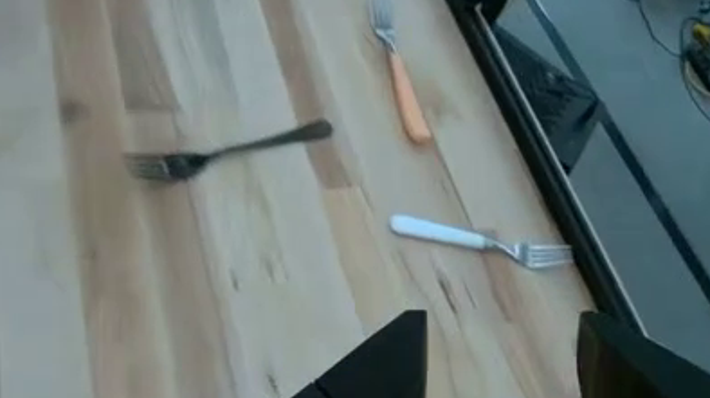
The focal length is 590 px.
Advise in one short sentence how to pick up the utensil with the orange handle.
Grip it across the middle of its orange handle and lift it straight up, keeping clear of the tines.

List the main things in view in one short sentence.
Three forks lie on a wooden tabletop, with dark gripper fingers at the bottom edge and a grey floor beyond the table.

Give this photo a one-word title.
Forks

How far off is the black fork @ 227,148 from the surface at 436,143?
19 cm

